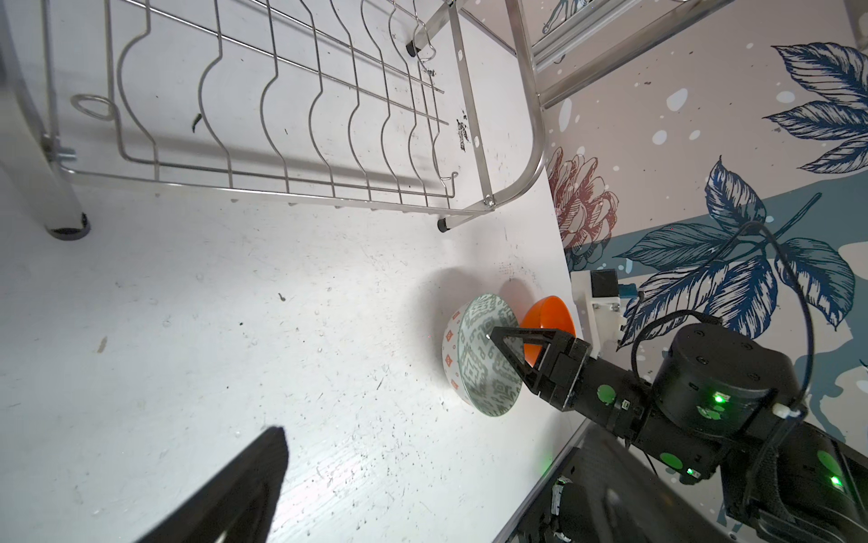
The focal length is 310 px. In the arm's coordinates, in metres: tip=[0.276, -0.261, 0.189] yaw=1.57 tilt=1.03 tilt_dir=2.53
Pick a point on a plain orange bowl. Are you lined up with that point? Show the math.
Plain orange bowl: at (547, 313)
Where the gripper would land, going straight down: (253, 403)
Gap right in the image: about 0.376 m
Gap up in the image: about 0.097 m
Image right, in the arm's axes = (cos(yaw), sin(yaw)) = (cos(1.57), sin(1.57)) = (0.001, 1.000)
Image up, in the arm's axes = (-sin(yaw), cos(yaw)) = (-1.000, 0.001)
Move = gap right * image right + gap up * image up = 0.376 * (0.001, 1.000) + 0.097 * (-1.000, 0.001) = (-0.097, 0.376) m
Goal = tip + move = (0.276, -0.261) + (-0.097, 0.376) = (0.179, 0.115) m
Distance to move = sqrt((-0.097)^2 + 0.376^2) = 0.388 m
Lined up (within 0.02 m)? 0.388 >= 0.02, so no
